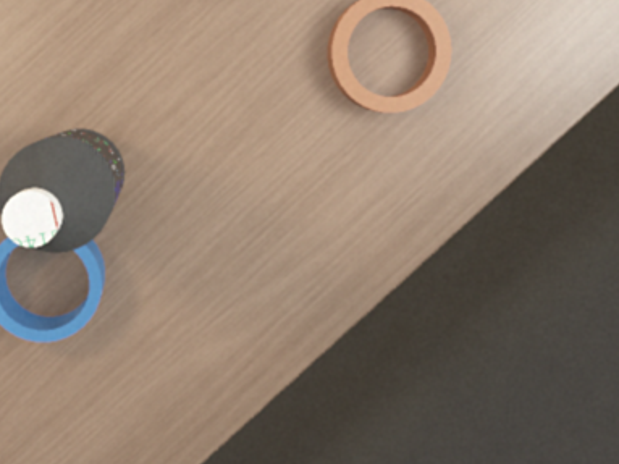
Operator: From the camera, how far is the bottle near (60, 189)?
Robot: 0.540 meters
Operator: camera to the spot at pixel (73, 228) distance pls
Robot: 0.574 meters
Operator: Range to the spot at pixel (73, 320)?
Robot: 0.756 meters
